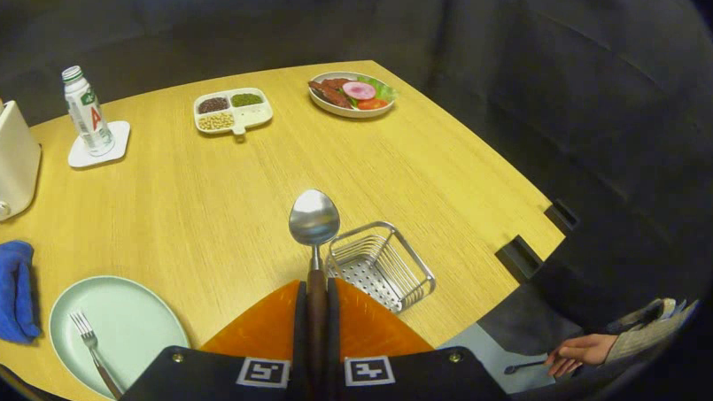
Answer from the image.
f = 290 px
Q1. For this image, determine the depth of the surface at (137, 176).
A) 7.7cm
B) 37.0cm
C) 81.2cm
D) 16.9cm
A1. B

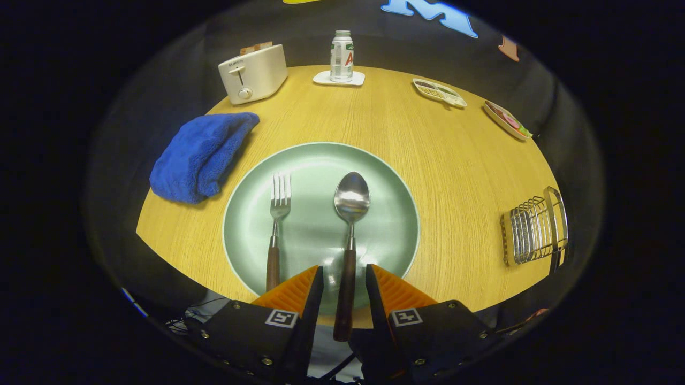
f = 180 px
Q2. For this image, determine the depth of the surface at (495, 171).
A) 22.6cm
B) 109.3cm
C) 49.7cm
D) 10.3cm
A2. A

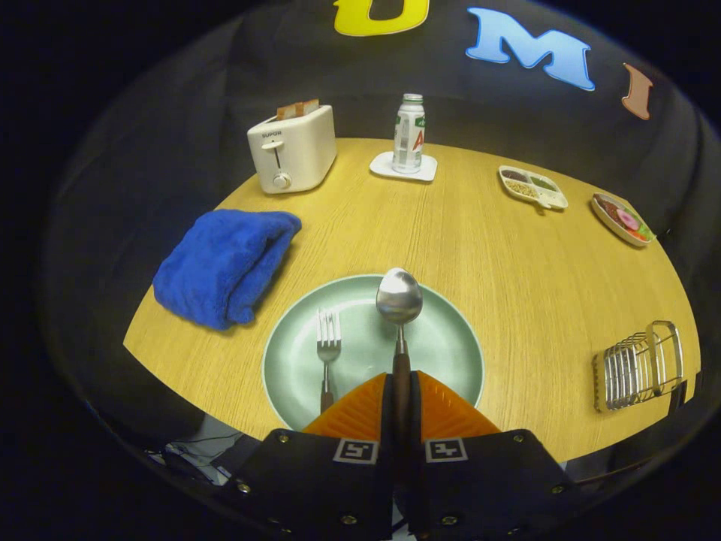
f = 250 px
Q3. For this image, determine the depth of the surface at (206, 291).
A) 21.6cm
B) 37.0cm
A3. A

